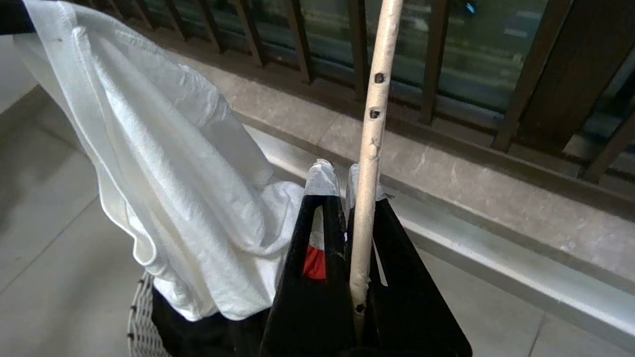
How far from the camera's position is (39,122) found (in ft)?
4.55

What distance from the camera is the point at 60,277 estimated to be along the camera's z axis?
1.02 m

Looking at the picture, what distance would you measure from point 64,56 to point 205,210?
16.9 centimetres

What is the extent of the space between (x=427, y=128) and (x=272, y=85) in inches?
14.23

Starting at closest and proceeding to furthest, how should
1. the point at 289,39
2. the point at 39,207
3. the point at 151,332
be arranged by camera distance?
1. the point at 151,332
2. the point at 289,39
3. the point at 39,207

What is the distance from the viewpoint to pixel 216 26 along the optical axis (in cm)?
81.2

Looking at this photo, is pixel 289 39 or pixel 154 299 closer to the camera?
pixel 154 299

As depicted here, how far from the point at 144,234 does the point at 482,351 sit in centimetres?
69.3

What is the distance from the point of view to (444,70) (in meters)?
0.60

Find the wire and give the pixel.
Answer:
(368, 151)

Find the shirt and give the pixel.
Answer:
[174, 168]

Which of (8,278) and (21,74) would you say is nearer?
(8,278)

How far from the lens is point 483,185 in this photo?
616 mm

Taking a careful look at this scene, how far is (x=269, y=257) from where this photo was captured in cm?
43.0

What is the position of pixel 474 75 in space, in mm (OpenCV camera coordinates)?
(248, -162, 584)

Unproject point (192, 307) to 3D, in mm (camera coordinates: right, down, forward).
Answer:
(-133, 138, 386)

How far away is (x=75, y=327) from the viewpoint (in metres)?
0.93

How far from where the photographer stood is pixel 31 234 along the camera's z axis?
1.12 meters

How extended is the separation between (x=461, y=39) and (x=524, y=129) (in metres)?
0.17
